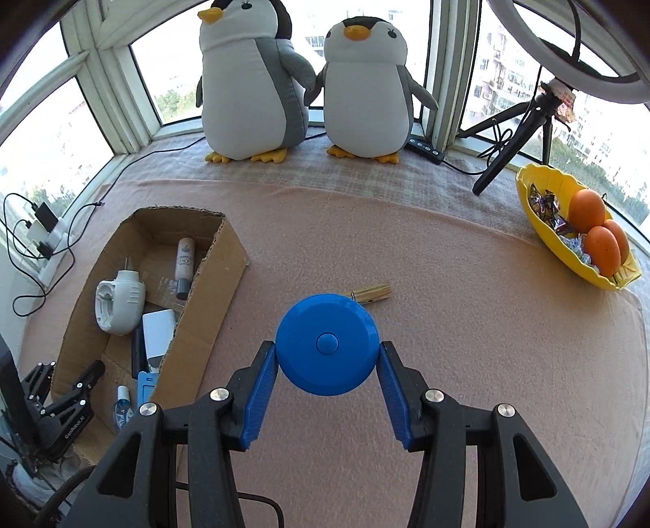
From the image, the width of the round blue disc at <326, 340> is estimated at 4.7 cm.
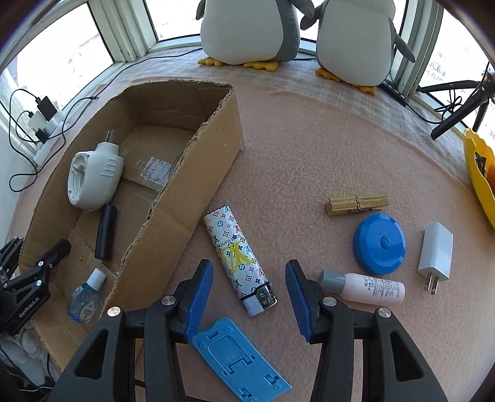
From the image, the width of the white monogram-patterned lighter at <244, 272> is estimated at 2.2 cm.
